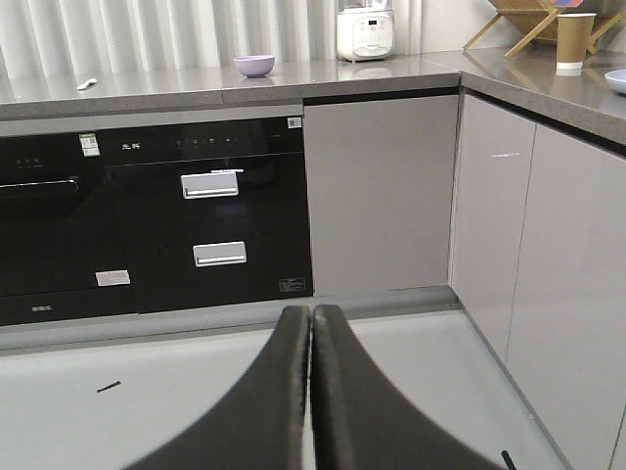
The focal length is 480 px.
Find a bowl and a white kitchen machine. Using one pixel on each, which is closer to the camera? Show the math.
Bowl: at (255, 66), depth ≈ 150.0 cm
White kitchen machine: at (364, 33), depth ≈ 173.0 cm
Comparison: 150.0 < 173.0
Answer: bowl
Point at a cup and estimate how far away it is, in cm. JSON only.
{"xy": [576, 41], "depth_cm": 124.7}
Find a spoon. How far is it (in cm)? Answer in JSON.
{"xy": [86, 85], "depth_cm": 152.5}
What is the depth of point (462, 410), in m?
1.279
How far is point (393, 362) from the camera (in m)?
1.467
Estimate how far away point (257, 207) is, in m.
1.521
